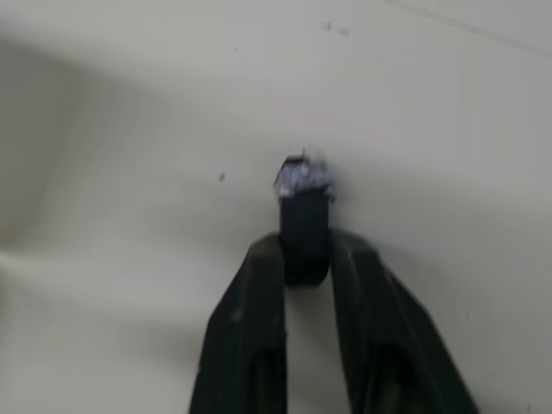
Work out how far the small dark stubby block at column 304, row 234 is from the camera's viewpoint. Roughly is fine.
Approx. 4 inches.
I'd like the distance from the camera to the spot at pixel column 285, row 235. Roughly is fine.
Approx. 4 inches.
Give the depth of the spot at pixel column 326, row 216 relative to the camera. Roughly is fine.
Approx. 4 inches.
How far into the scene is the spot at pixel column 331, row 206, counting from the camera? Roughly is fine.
Approx. 4 inches.
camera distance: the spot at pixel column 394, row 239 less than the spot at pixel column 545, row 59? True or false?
True.
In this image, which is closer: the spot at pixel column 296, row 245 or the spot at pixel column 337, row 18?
The spot at pixel column 296, row 245.
